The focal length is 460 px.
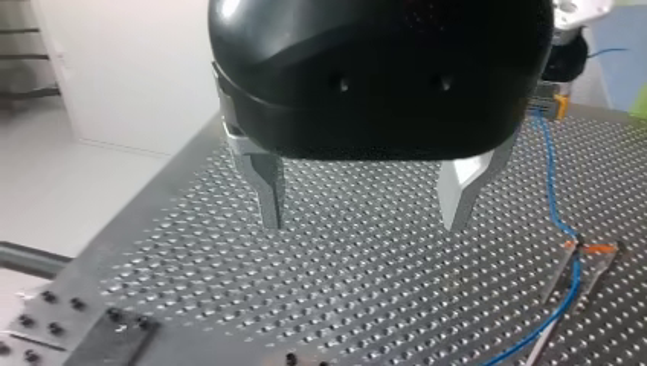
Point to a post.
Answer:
(592, 264)

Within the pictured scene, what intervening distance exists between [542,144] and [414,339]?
0.461 meters

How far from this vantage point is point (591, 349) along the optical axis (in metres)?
0.434

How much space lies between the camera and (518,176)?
66.5 cm

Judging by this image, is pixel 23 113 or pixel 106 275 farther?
pixel 23 113

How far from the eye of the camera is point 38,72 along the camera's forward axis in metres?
2.005

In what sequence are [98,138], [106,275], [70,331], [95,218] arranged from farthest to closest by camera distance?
[98,138], [95,218], [106,275], [70,331]

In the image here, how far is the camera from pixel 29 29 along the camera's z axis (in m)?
1.840

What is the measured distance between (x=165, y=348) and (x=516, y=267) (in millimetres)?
372

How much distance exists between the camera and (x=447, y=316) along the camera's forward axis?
1.498 feet

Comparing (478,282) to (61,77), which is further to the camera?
(61,77)

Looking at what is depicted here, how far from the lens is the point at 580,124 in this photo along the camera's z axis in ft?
2.651

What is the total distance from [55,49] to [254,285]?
1570 mm

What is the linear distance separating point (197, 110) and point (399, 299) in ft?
4.458

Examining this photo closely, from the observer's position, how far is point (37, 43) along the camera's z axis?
1903 mm

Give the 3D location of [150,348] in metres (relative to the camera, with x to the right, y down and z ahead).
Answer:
(-0.157, 0.133, 0.409)

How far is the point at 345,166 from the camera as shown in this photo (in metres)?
0.660

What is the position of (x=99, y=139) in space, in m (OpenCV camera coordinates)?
(-0.905, -0.229, 1.842)
